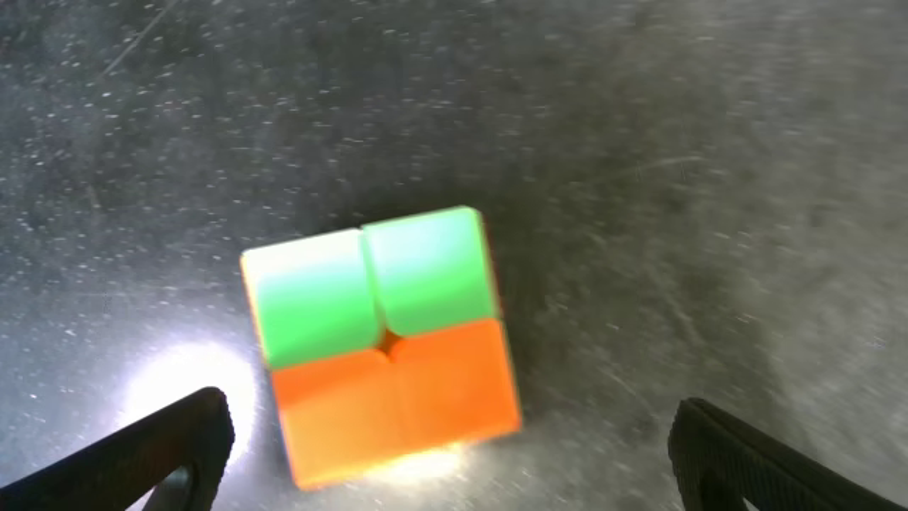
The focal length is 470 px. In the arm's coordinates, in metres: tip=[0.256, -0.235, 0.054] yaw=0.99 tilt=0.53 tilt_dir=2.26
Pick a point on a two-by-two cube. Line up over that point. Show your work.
Two-by-two cube: pixel (385, 341)
Where the gripper would land: (452, 401)
Gap right in the image ≈ -0.015 m
Gap up in the image ≈ 0.013 m
Image right, in the arm's axes = (cos(yaw), sin(yaw)) = (cos(0.99), sin(0.99)) = (0.549, 0.836)
Image up, in the arm's axes = (-sin(yaw), cos(yaw)) = (-0.836, 0.549)
Move = gap right * image right + gap up * image up = -0.015 * (0.549, 0.836) + 0.013 * (-0.836, 0.549) = (-0.019, -0.005) m
New position = tip + move = (0.256, -0.235) + (-0.019, -0.005) = (0.237, -0.240) m
Length of the move = sqrt((-0.019)^2 + (-0.005)^2) = 0.01965 m
Lined up before the move (within 0.02 m)? 0.01965 < 0.02, so yes
